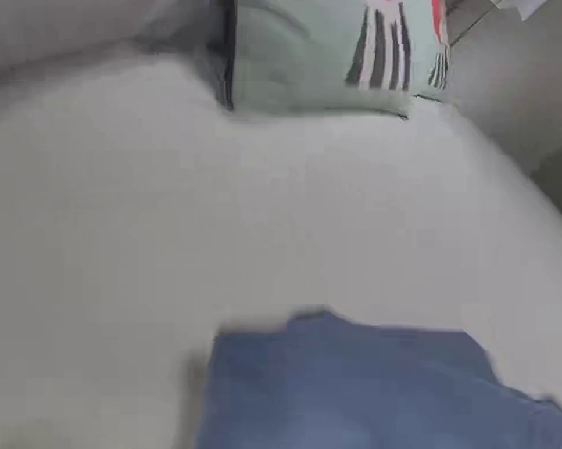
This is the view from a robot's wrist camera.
Q: Relative to the camera, is the surface at (540, 101) farther off than the surface at (267, 268)? Answer yes or no.
A: yes
Q: Depth-wise, which is further back, the surface at (196, 92) or the surface at (180, 263)?
A: the surface at (196, 92)
Q: What is the distance between the surface at (540, 101) and the surface at (267, 268), measured point to point, in millimetres?
A: around 2816 mm
Q: camera to the surface at (500, 330) distance pls
Give it in millimetres.
A: around 267 mm
Q: What is the depth value of the surface at (257, 325), in millimetres?
A: around 176 mm
Q: I'd like the distance from the camera to the surface at (415, 74). Give it in millimetres.
A: around 716 mm
Q: Estimate, in the real 3D scene, the distance from the surface at (415, 74) to the surface at (257, 325). Give it in millimetres.
A: around 761 mm
